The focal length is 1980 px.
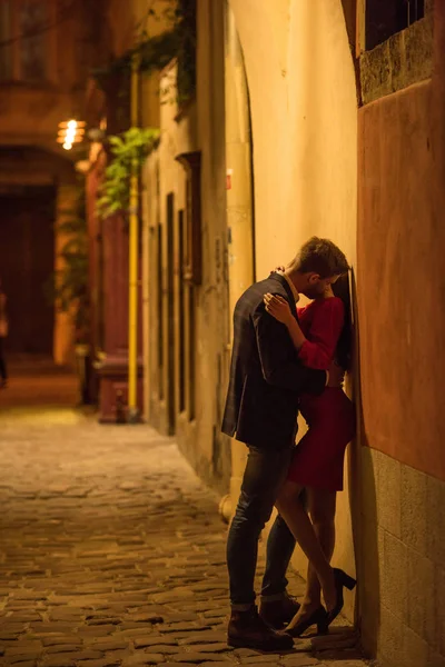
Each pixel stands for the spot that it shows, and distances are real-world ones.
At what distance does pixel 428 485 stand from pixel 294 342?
1.69 metres

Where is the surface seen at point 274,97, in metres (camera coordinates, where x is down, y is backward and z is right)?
(-1.54, -12.87, 0.34)

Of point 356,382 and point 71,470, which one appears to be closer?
point 356,382

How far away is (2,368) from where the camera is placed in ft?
117

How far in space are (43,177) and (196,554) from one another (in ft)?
112

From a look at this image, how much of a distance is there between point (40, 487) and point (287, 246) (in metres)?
6.31

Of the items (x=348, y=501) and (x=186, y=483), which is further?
(x=186, y=483)

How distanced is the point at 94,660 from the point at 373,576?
1370 mm

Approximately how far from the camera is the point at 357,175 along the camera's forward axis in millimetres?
9473

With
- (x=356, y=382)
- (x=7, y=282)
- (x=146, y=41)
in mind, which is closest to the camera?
(x=356, y=382)

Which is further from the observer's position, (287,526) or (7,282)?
(7,282)

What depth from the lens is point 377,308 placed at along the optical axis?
8.92 m

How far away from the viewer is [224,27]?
52.4 feet

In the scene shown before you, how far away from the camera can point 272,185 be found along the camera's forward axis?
43.2ft

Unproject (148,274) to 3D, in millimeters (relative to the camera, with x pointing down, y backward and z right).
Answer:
(-789, -26253, -980)

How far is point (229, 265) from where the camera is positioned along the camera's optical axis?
14.8 meters

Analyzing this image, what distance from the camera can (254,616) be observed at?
31.6ft

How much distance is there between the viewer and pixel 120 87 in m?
26.9

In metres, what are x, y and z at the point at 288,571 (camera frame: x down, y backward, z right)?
(1.46, -12.13, 0.41)

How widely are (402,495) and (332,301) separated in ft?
4.70

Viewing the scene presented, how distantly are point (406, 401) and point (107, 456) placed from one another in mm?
13093

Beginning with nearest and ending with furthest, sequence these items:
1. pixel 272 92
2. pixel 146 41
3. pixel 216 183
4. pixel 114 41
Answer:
pixel 272 92, pixel 216 183, pixel 146 41, pixel 114 41

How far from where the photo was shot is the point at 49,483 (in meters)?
18.4
